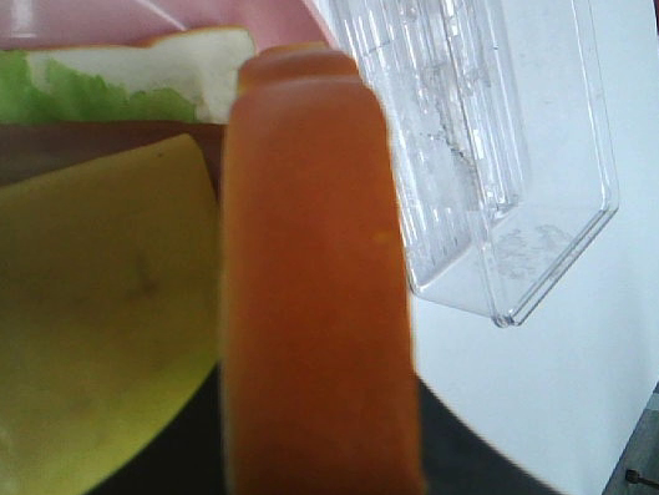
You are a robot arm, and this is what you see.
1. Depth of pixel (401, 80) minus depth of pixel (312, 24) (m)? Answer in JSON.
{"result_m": 0.05}
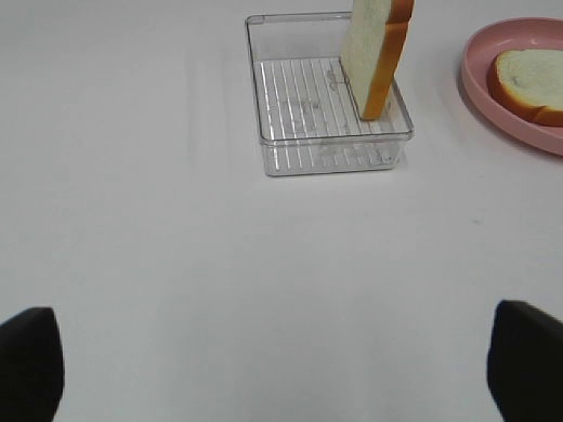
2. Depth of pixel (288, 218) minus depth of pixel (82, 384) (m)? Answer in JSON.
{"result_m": 0.09}
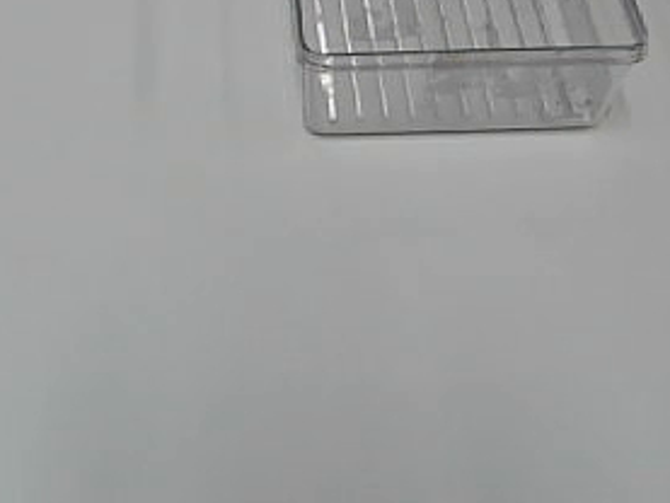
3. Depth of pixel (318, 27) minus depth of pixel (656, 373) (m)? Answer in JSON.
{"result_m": 0.10}
